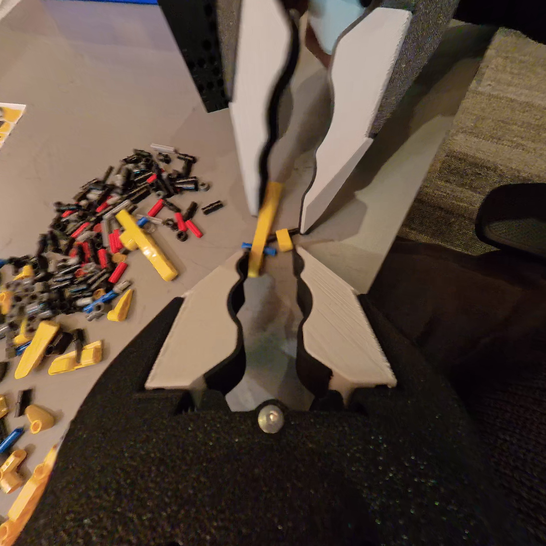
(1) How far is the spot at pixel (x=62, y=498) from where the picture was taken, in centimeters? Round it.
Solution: 4 centimeters.
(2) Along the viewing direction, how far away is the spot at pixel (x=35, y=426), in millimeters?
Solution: 141 millimeters.
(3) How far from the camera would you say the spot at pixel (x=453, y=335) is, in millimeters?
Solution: 219 millimeters.
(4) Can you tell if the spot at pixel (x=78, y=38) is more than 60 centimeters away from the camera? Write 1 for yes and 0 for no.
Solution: 0
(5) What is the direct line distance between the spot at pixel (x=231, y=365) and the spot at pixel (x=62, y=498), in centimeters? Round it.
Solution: 4 centimeters.
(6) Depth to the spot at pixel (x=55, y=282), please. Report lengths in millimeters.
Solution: 170 millimeters.
